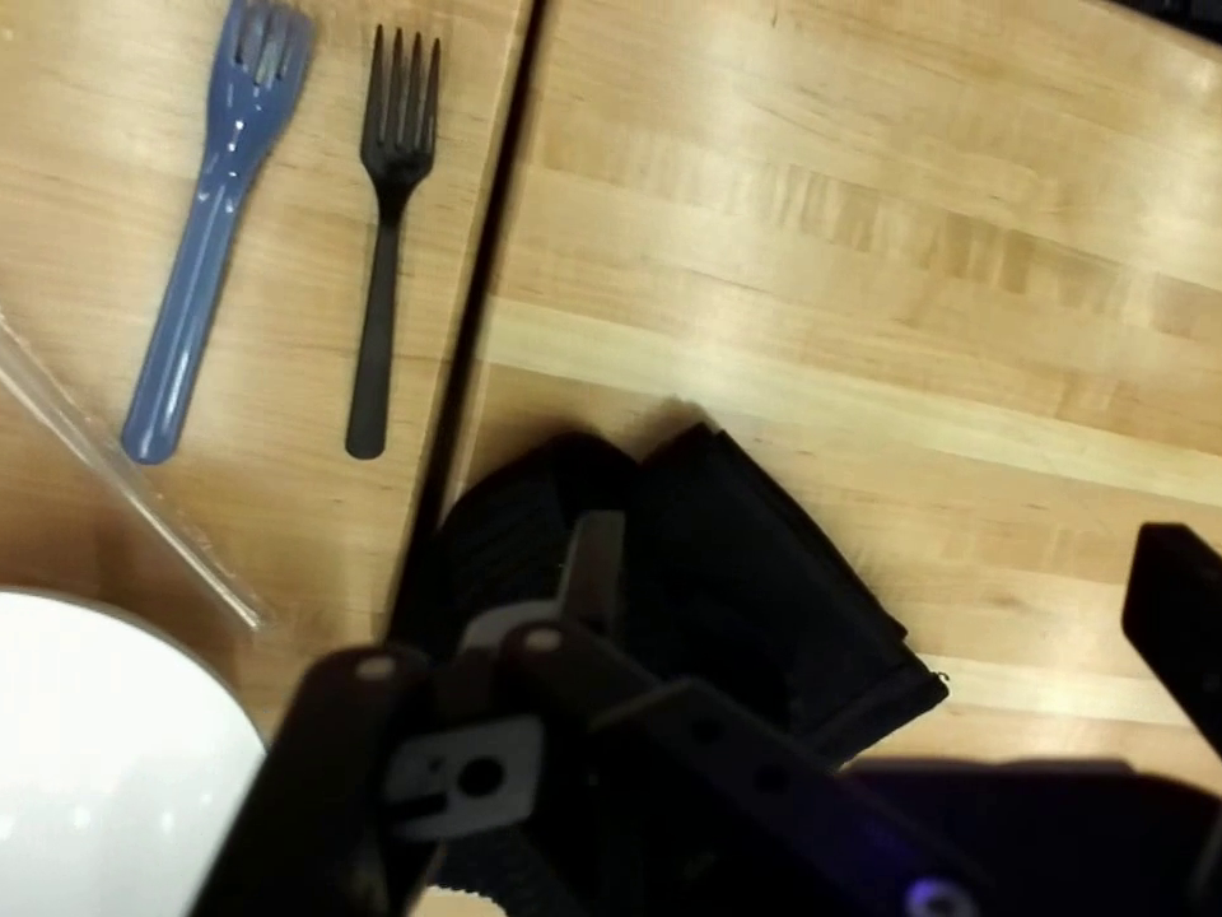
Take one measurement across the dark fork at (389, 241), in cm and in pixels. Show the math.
Actual size ~ 14.7 cm
Opposite edges: (372, 457), (404, 63)
Size in the image = sqrt((404 - 372)**2 + (457 - 63)**2) = 395 px
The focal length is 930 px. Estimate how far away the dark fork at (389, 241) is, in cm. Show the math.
Distance = focal length * actual size / size in the image = 930 * 14.7 / 395 = 34.6 cm
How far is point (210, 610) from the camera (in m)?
0.38
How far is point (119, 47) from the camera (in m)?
0.31
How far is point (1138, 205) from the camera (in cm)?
42.8
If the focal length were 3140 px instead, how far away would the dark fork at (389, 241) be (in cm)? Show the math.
Distance = focal length * actual size / size in the image = 3140 * 14.7 / 395 = 116.9 cm
